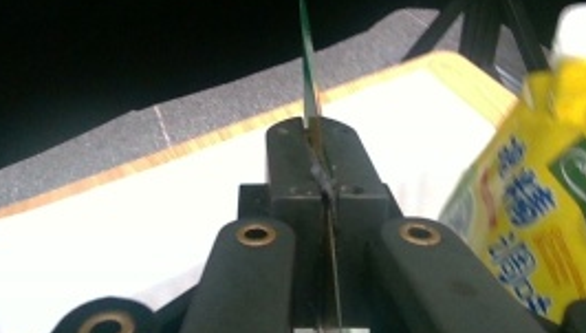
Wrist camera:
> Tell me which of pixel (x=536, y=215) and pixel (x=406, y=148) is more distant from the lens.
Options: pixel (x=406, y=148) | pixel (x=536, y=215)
pixel (x=406, y=148)
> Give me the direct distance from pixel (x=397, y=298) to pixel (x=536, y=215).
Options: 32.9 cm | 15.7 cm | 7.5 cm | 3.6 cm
15.7 cm
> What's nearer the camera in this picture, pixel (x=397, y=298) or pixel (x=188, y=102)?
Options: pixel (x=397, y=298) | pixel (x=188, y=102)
pixel (x=397, y=298)
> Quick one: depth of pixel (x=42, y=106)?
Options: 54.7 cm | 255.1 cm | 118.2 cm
118.2 cm
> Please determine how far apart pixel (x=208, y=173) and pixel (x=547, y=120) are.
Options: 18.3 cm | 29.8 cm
29.8 cm
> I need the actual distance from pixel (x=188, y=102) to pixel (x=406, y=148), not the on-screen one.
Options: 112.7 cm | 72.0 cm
112.7 cm
